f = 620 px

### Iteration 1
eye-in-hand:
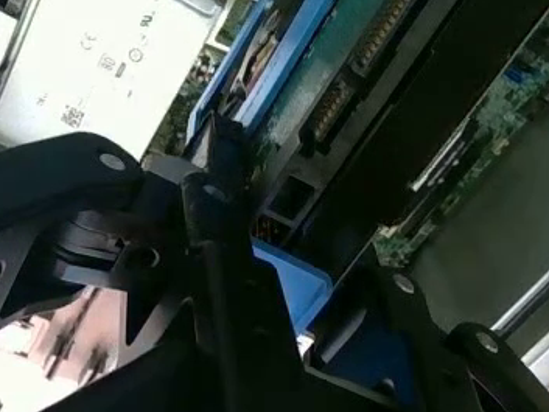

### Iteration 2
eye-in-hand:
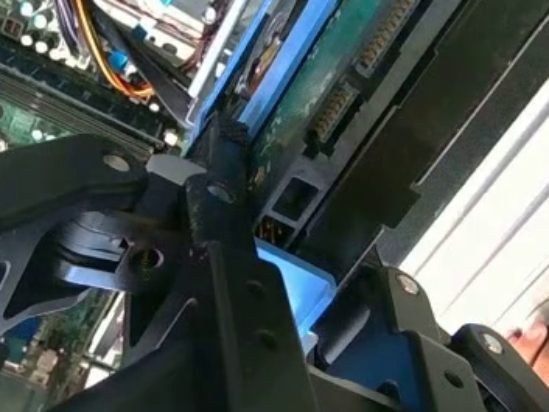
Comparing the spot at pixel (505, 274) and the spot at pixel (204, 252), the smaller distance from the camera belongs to the spot at pixel (204, 252).
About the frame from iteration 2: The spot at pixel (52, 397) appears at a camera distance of 42.8 centimetres.
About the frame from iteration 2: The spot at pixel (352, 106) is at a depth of 12.0 centimetres.
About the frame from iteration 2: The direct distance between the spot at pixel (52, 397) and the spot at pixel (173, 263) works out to 36.8 centimetres.
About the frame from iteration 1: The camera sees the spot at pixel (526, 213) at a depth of 42.3 centimetres.
